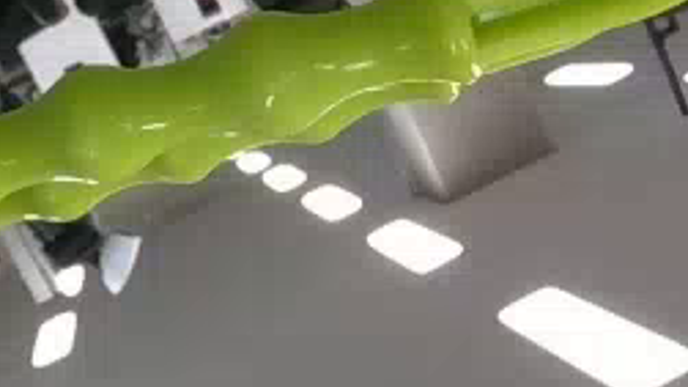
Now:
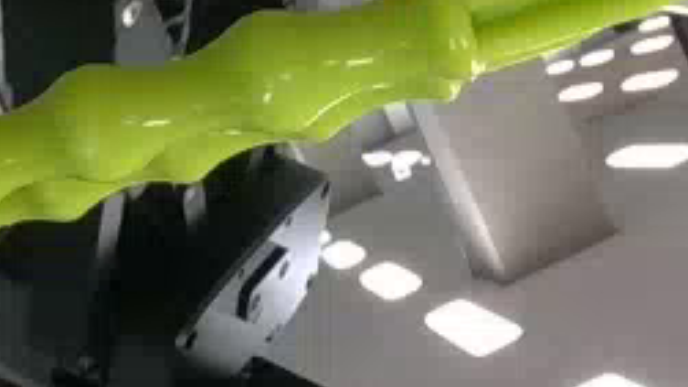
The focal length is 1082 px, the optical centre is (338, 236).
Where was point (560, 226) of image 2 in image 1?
[500, 144]
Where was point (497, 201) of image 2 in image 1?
[437, 120]
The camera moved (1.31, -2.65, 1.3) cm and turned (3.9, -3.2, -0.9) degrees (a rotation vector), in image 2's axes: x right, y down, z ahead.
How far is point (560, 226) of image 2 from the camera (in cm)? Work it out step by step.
Match in image 1: (500, 144)
Lens distortion: small
With the camera's turn undone = (500, 144) rotated by (-3.9, 3.2, 0.9) degrees = (563, 220)
Parallax in y = 220 − 226 = -6 px, too small to triangulate
Estimated depth ≈ 542.3 cm
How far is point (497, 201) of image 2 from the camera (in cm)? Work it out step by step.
Match in image 1: (437, 120)
Lens distortion: small
With the camera's turn undone = (437, 120) rotated by (-3.9, 3.2, 0.9) degrees = (499, 196)
Parallax in y = 196 − 201 = -5 px, too small to triangulate
Estimated depth ≈ 536.7 cm
